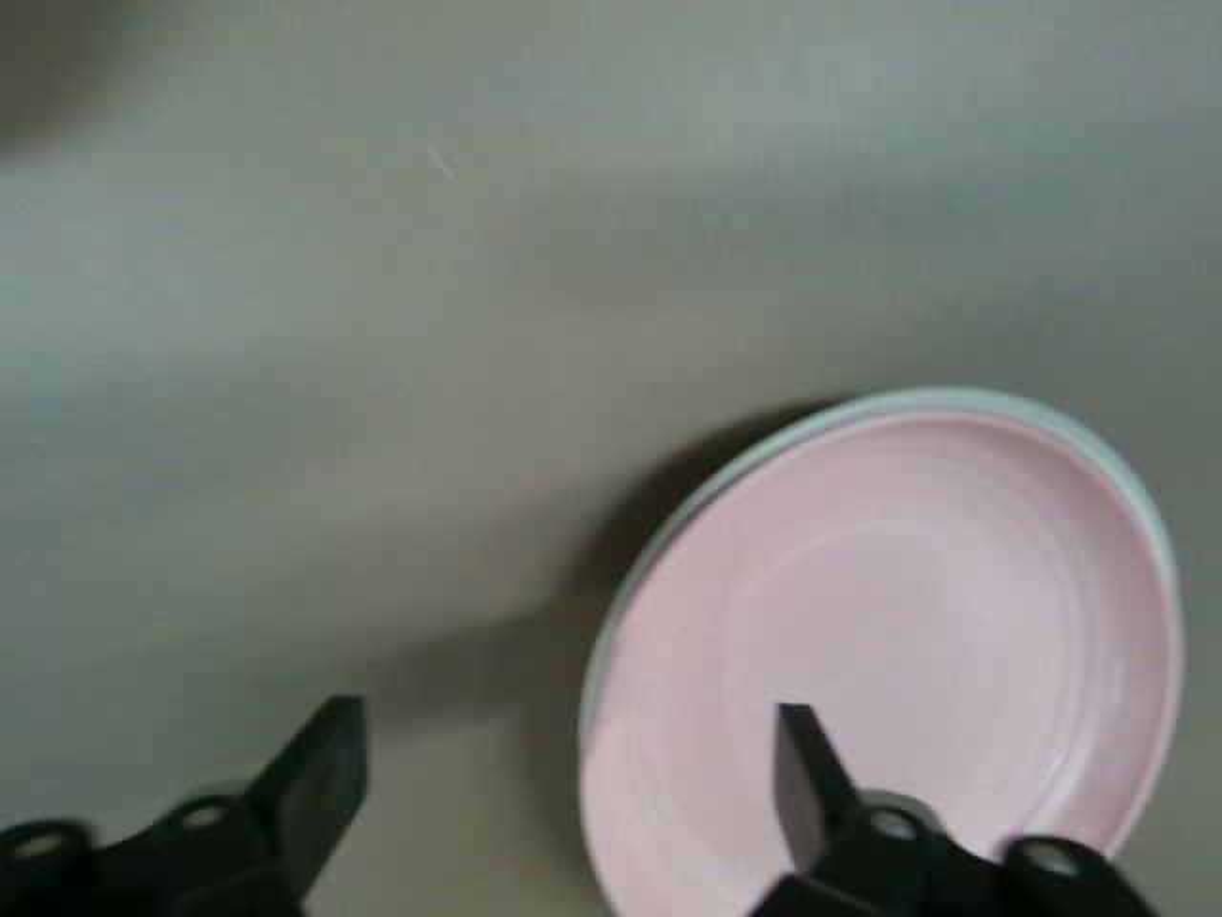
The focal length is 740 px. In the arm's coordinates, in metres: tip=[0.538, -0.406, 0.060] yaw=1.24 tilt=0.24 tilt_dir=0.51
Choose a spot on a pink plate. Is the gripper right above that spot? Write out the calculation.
Pink plate: pixel (919, 614)
Going straight down, the gripper lands at: (547, 627)
Error right in the picture ≈ 0.112 m
Error up in the picture ≈ 0.000 m
Picture right, in the arm's axes = (cos(yaw), sin(yaw)) = (cos(1.24), sin(1.24)) = (0.325, 0.946)
Picture up, in the arm's axes = (-sin(yaw), cos(yaw)) = (-0.946, 0.325)
Move = error right × picture right + error up × picture up = 0.112 × (0.325, 0.946) + 0.000 × (-0.946, 0.325) = (0.036, 0.106) m
New position = tip + move = (0.538, -0.406) + (0.036, 0.106) = (0.574, -0.300) m
Distance to move = √(0.036² + 0.106²) = 0.112 m
Lined up (within 0.02 m)? 0.112 ≥ 0.02, so no
